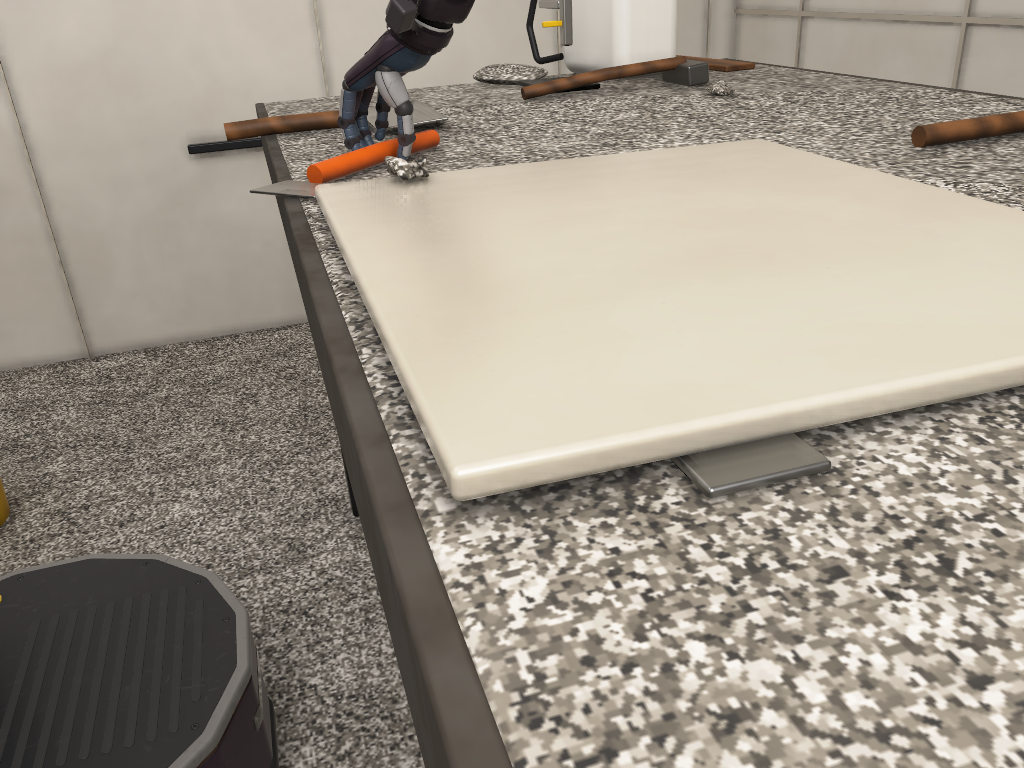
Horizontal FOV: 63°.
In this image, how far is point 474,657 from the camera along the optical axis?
0.23 metres

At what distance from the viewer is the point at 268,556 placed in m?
1.56

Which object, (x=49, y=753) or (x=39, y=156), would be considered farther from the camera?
(x=39, y=156)

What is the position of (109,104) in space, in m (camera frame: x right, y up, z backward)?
(-1.071, 0.744, -2.237)

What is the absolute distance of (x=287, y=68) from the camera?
7.647 feet

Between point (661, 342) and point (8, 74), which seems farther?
point (8, 74)

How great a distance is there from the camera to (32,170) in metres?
2.23

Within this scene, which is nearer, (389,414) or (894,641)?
(894,641)

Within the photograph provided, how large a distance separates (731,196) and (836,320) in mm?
240

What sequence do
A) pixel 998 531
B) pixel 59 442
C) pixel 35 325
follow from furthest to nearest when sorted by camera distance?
pixel 35 325 > pixel 59 442 > pixel 998 531

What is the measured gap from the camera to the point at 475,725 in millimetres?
210

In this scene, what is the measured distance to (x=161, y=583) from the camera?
1119mm

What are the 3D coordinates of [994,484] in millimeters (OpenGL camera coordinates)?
(167, -35, -291)

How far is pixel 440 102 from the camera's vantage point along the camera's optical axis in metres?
1.26

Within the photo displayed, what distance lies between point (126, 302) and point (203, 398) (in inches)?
19.74

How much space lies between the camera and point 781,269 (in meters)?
0.45

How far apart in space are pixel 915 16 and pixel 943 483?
2042 mm

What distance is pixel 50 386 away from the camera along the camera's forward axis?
2311 mm

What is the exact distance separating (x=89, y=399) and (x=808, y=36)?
2192 mm

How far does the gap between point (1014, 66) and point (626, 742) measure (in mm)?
1983

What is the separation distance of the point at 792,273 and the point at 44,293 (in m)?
2.44

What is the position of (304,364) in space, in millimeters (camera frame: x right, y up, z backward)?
(-579, 54, -2347)

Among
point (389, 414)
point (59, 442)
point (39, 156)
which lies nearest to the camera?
point (389, 414)
